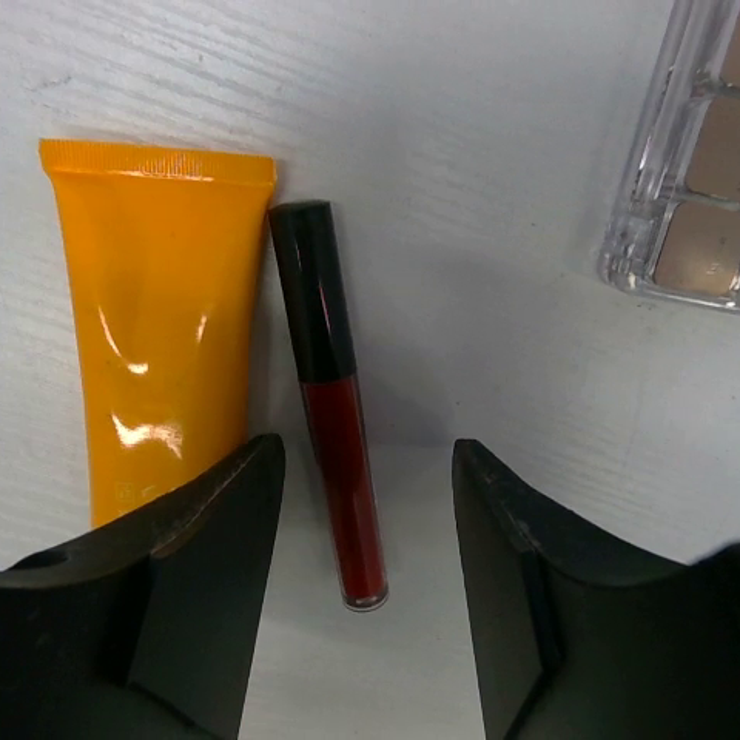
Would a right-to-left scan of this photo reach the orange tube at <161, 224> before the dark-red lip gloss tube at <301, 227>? no
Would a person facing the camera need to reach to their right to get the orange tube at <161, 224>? yes
